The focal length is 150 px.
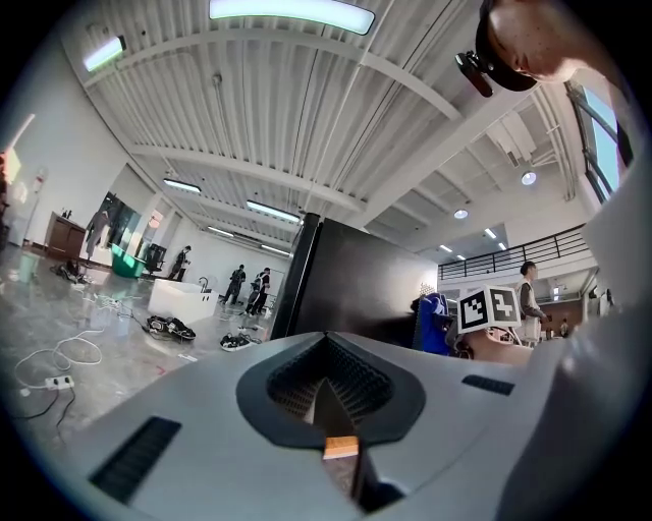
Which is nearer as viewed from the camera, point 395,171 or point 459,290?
point 395,171

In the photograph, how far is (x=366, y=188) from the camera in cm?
238.7

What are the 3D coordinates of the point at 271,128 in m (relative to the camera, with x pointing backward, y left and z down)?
(-1.622, 0.703, -1.712)

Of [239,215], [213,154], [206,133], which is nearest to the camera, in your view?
[206,133]

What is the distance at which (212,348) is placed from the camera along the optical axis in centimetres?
168.4

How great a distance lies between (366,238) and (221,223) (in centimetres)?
562.8

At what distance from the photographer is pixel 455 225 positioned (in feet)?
11.587

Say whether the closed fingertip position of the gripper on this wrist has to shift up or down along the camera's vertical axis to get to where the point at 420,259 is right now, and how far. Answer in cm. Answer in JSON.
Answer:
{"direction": "up", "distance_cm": 4.8}

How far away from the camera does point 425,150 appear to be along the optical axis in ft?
4.373

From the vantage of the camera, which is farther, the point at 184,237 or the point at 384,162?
the point at 184,237

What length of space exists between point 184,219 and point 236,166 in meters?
4.041

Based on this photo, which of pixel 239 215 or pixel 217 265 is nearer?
pixel 239 215

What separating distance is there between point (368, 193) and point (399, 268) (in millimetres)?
2481

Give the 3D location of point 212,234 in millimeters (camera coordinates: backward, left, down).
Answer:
(-4511, 3790, -795)

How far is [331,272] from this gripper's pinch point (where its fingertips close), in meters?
0.195

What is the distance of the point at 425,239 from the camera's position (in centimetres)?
446.0

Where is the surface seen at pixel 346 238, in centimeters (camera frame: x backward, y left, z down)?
(-33.1, -4.8, -4.2)

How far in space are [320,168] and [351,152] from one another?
586mm

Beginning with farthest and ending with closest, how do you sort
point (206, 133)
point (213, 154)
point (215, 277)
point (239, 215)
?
point (215, 277) → point (239, 215) → point (213, 154) → point (206, 133)

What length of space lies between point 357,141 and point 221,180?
299.6 cm

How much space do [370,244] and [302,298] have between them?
0.193 meters

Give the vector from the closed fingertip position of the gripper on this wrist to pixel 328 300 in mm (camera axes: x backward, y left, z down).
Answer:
(-179, 1, 29)

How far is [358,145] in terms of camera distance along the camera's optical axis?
65.28 inches

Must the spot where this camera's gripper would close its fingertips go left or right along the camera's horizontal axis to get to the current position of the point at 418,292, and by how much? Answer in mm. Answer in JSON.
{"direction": "right", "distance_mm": 232}

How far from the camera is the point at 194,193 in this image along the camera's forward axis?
352.6 cm

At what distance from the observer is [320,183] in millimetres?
2520

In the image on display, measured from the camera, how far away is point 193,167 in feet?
8.083
